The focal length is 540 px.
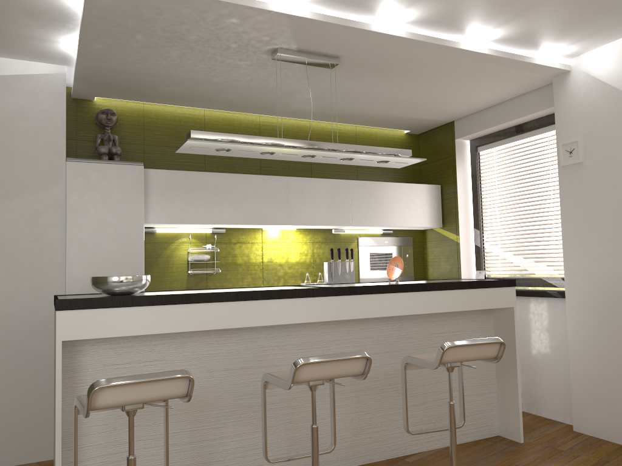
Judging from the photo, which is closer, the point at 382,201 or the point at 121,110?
the point at 121,110

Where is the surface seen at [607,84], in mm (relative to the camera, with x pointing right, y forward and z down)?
(2062, 3744, -1036)

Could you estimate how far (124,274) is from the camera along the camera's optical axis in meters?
3.95

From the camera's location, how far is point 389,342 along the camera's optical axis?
3562 millimetres

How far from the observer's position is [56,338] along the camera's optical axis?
8.25 feet

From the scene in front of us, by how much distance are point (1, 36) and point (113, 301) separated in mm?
1985

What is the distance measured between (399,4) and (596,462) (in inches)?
119

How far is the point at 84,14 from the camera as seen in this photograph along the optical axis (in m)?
2.95

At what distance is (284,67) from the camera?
3.79 metres

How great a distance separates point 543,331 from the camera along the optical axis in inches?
171

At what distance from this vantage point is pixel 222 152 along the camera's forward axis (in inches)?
132

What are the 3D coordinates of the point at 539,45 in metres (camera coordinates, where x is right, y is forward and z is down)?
(1.59, 3.74, -1.30)

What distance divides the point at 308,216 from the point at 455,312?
62.6 inches

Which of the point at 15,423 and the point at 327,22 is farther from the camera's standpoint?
the point at 15,423

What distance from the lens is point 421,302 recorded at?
345 cm

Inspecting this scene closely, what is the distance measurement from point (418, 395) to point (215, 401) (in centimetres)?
140

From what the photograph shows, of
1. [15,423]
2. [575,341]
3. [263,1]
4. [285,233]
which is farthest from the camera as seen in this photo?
[285,233]

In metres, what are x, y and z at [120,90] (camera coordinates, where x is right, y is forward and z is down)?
(-1.47, 4.16, -1.11)

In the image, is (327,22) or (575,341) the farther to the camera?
(575,341)

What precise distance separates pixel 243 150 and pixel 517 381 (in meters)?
2.46

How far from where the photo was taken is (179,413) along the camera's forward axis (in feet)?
9.63

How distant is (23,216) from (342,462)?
2671mm

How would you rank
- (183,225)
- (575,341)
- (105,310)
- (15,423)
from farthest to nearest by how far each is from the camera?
(183,225), (575,341), (15,423), (105,310)
